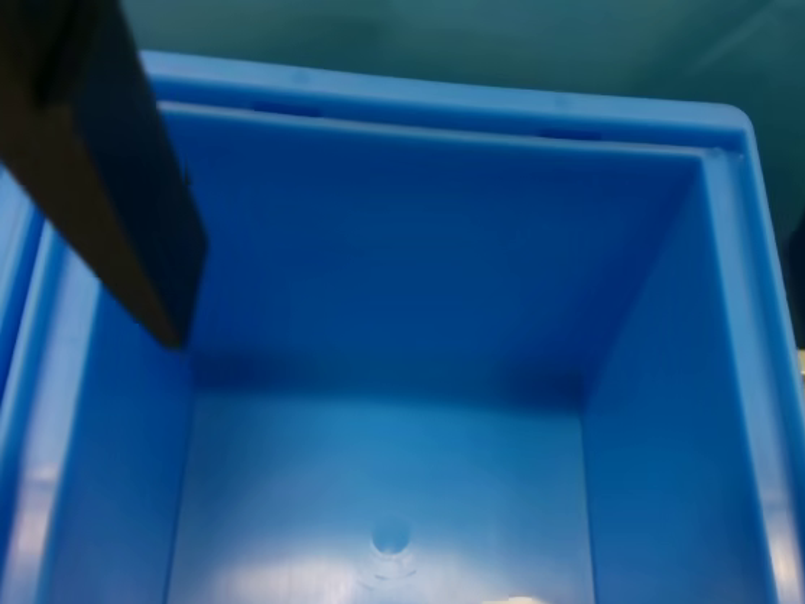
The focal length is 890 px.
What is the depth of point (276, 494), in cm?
28.3
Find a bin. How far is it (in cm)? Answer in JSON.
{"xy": [486, 367], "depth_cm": 31.3}
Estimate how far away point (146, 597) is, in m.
0.236
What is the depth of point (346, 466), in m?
0.291
